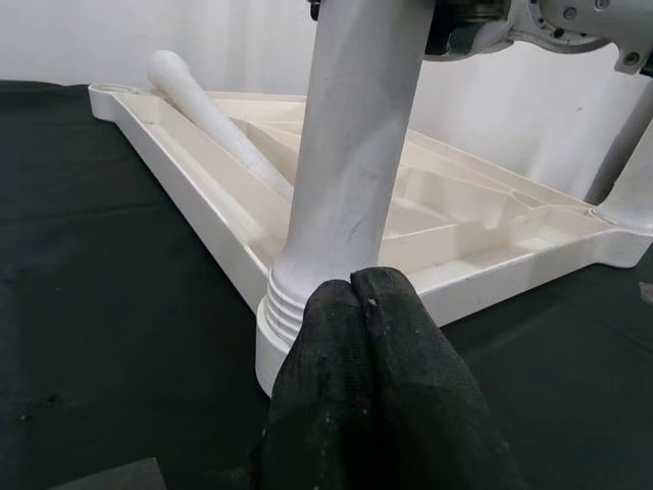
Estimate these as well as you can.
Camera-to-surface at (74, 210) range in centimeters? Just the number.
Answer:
30.6
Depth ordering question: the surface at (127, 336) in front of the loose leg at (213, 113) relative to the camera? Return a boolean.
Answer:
true
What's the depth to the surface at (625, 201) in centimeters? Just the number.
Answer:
36.3
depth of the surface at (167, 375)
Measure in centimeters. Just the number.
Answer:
19.0
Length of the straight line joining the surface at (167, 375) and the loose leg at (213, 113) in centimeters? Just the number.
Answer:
28.7
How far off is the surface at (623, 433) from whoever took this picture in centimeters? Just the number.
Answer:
20.5
